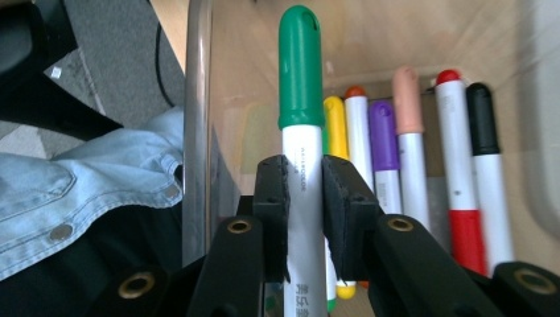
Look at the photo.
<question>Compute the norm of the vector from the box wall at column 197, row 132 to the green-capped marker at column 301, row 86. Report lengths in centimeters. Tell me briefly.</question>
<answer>approx 4.0 cm</answer>
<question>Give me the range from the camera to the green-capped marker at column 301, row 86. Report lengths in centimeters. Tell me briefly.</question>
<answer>Depth: 10.0 cm.</answer>
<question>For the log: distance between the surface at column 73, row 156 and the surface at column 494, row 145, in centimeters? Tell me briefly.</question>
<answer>Looks like 43.8 cm.</answer>
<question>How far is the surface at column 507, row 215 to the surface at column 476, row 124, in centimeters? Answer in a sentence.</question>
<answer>The distance is about 5.8 cm.</answer>
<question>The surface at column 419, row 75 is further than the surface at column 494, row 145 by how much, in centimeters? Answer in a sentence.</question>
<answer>The surface at column 419, row 75 is 3.3 cm farther back.</answer>
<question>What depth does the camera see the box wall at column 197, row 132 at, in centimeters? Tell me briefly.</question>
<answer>Around 10.2 cm.</answer>
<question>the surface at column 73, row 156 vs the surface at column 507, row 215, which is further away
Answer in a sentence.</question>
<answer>It would be the surface at column 73, row 156.</answer>
